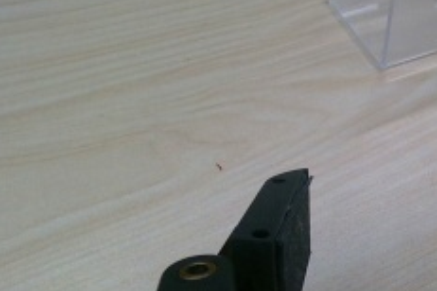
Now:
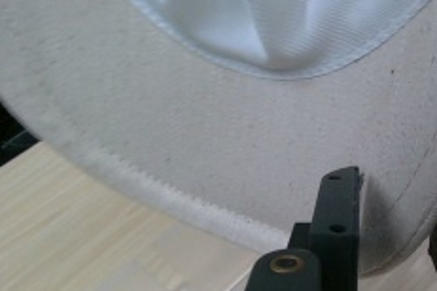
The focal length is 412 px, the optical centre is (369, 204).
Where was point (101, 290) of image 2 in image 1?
out of view
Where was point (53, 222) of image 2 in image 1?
out of view
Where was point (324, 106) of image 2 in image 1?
out of view
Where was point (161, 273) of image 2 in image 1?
out of view
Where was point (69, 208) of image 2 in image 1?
out of view
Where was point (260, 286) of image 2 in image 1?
on the gripper
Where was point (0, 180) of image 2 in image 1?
out of view
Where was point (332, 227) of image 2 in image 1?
on the gripper
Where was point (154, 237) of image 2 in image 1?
out of view
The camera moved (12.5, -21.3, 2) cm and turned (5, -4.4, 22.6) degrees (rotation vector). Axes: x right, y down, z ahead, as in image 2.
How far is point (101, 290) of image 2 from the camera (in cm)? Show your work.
Same point in image 1: out of view, so can't triangulate
Depth by eye ≈ 27.6 cm
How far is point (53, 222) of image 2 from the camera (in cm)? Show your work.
Same point in image 1: out of view, so can't triangulate
Depth by eye ≈ 32.1 cm
